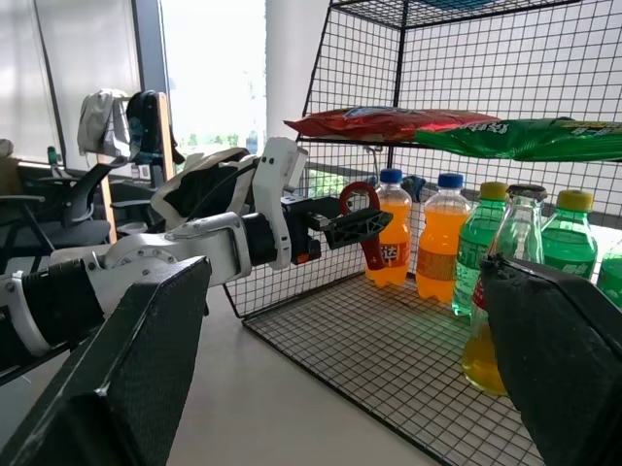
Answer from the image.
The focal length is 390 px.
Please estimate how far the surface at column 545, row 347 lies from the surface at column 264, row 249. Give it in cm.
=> 27.4 centimetres
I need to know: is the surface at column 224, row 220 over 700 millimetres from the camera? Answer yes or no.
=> no
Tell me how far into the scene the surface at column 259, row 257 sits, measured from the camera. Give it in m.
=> 0.334 metres
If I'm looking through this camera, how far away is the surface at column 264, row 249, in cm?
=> 33.3 centimetres
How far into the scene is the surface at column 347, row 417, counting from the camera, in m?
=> 0.301 metres
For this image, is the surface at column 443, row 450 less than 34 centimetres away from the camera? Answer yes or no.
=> yes
